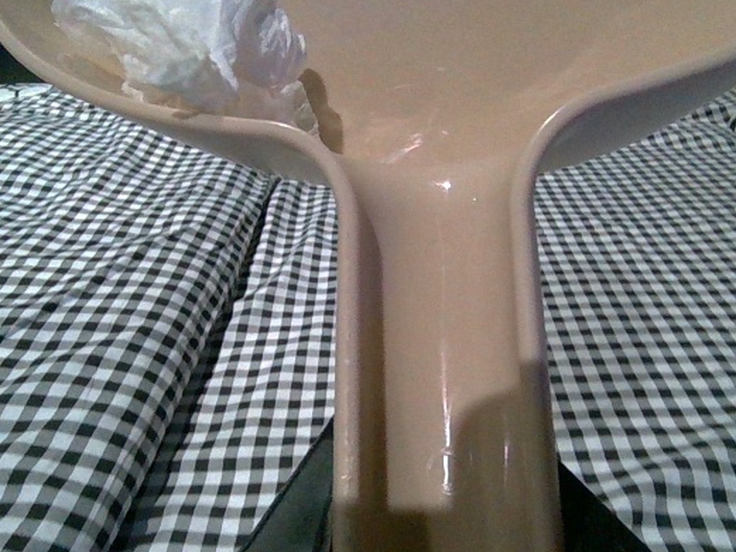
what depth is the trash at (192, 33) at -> Approximately 11.2 centimeters
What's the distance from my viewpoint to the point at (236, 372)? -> Approximately 50.6 centimeters
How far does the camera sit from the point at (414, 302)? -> Approximately 9.4 centimeters
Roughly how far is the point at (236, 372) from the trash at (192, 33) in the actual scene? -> Approximately 42.5 centimeters
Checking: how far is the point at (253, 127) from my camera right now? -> Approximately 10.0 centimeters
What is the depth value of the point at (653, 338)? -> Approximately 52.0 centimeters
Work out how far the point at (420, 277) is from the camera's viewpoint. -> Approximately 9.6 centimeters
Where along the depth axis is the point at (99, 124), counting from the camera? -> Approximately 85.2 centimeters
